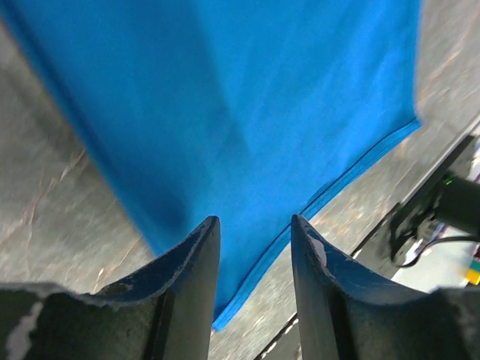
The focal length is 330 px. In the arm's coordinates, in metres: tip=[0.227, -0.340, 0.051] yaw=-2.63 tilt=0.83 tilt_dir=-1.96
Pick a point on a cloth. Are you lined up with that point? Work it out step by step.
Cloth: at (233, 97)
Going straight down, the gripper lands at: (208, 195)
Gap right in the image ≈ 0.017 m
Gap up in the image ≈ 0.049 m
Image right, in the arm's axes = (cos(yaw), sin(yaw)) = (cos(-2.63), sin(-2.63)) = (-0.872, -0.490)
Image up, in the arm's axes = (-sin(yaw), cos(yaw)) = (0.490, -0.872)
Move = gap right · image right + gap up · image up = 0.017 · (-0.872, -0.490) + 0.049 · (0.490, -0.872) = (0.009, -0.051) m
Goal = tip + move = (0.227, -0.340) + (0.009, -0.051) = (0.236, -0.391) m
Length of the move = √(0.009² + (-0.051)²) = 0.052 m
Lined up (within 0.02 m)? 0.052 ≥ 0.02, so no
